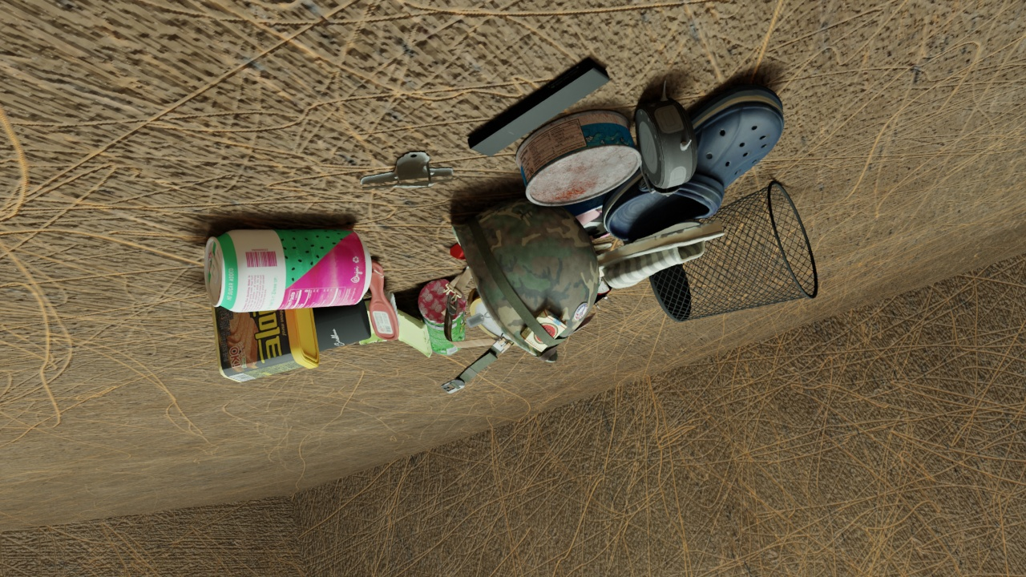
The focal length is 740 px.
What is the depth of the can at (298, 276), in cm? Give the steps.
Opposite edges: (204, 271), (370, 271)
Real size parallel to the image plane ≈ 18.5 cm
Size in the image = 370 − 204 = 166 px
Distance from the camera = focal length × real size ÷ size in the image = 740 × 18.5 ÷ 166 = 82.5 cm
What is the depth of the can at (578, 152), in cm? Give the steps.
Opposite edges: (522, 177), (632, 137)
Real size parallel to the image plane ≈ 12.8 cm
Size in the image = √((632 − 522)² + (177 − 137)²) = 117 px
Distance from the camera = focal length × real size ÷ size in the image = 740 × 12.8 ÷ 117 = 81.0 cm
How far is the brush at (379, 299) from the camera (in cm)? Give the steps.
Opposite edges: (371, 261), (388, 340)
Real size parallel to the image plane ≈ 11.4 cm
Size in the image = √((388 − 371)² + (340 − 261)²) = 81 px
Distance from the camera = focal length × real size ÷ size in the image = 740 × 11.4 ÷ 81 = 104.1 cm
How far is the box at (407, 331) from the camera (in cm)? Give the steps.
Opposite edges: (359, 341), (431, 355)
Real size parallel to the image plane ≈ 11.9 cm
Size in the image = √((431 − 359)² + (355 − 341)²) = 73 px
Distance from the camera = focal length × real size ÷ size in the image = 740 × 11.9 ÷ 73 = 120.6 cm
